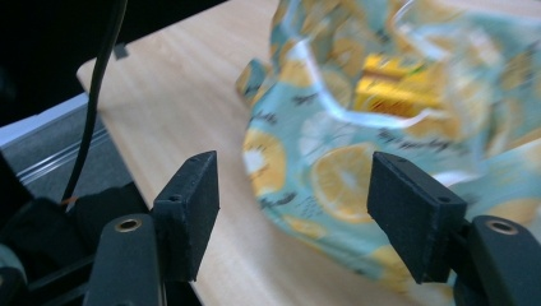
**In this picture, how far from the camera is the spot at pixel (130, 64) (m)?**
0.416

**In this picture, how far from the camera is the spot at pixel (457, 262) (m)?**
0.069

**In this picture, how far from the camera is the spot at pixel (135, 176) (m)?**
0.278

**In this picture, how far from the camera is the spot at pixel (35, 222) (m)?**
0.373

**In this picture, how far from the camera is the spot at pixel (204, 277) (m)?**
0.207

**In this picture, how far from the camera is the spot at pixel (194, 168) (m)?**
0.087

